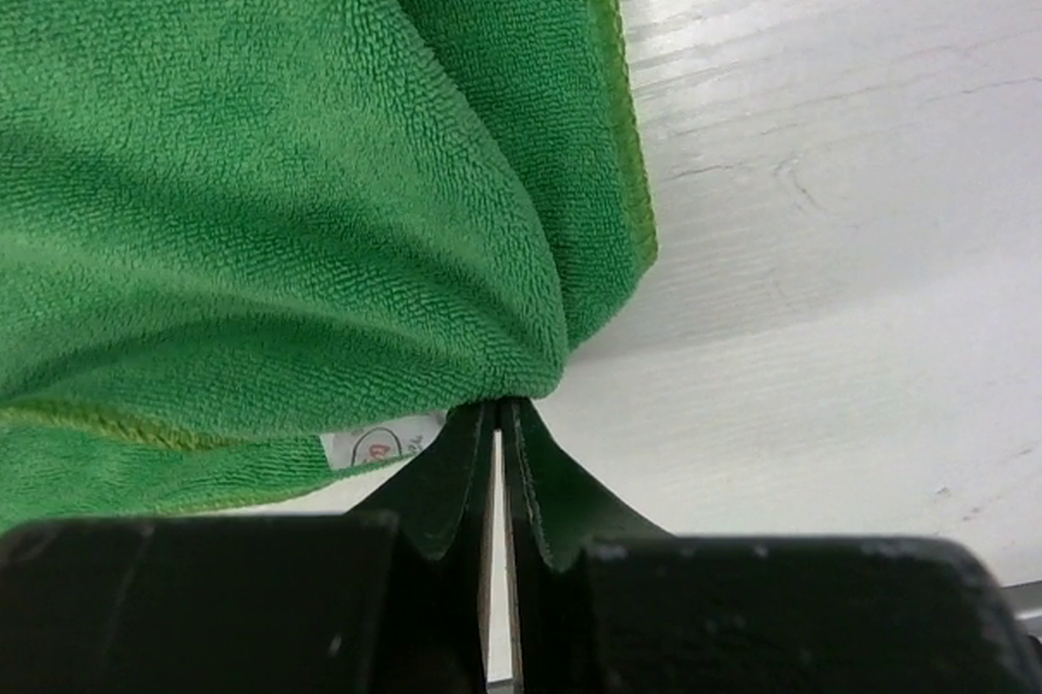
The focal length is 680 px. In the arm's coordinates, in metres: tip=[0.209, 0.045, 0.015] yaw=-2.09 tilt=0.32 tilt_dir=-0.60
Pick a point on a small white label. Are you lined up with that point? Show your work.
Small white label: pixel (405, 436)
Where the gripper would land: (497, 376)
Offset right in the picture ≈ -0.022 m
Offset up in the picture ≈ -0.010 m
Picture right, in the arm's axes = (cos(yaw), sin(yaw)) = (cos(-2.09), sin(-2.09)) = (-0.496, -0.868)
Picture up, in the arm's axes = (-sin(yaw), cos(yaw)) = (0.868, -0.496)
Move = offset right × picture right + offset up × picture up = -0.022 × (-0.496, -0.868) + (-0.010) × (0.868, -0.496) = (0.002, 0.024) m
New position = tip + move = (0.209, 0.045) + (0.002, 0.024) = (0.211, 0.069) m
Distance to move = √(0.002² + 0.024²) = 0.024 m
Lined up (within 0.02 m)? 0.024 ≥ 0.02, so no
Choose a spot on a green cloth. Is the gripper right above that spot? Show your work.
Green cloth: pixel (293, 169)
Where the gripper would land: (497, 376)
Offset right in the picture ≈ -0.037 m
Offset up in the picture ≈ 0.053 m
Picture right, in the arm's axes = (cos(yaw), sin(yaw)) = (cos(-2.09), sin(-2.09)) = (-0.496, -0.868)
Picture up, in the arm's axes = (-sin(yaw), cos(yaw)) = (0.868, -0.496)
Move = offset right × picture right + offset up × picture up = -0.037 × (-0.496, -0.868) + 0.053 × (0.868, -0.496) = (0.064, 0.006) m
New position = tip + move = (0.209, 0.045) + (0.064, 0.006) = (0.273, 0.051) m
Distance to move = √(0.064² + 0.006²) = 0.064 m
Lined up (within 0.02 m)? 0.064 ≥ 0.02, so no
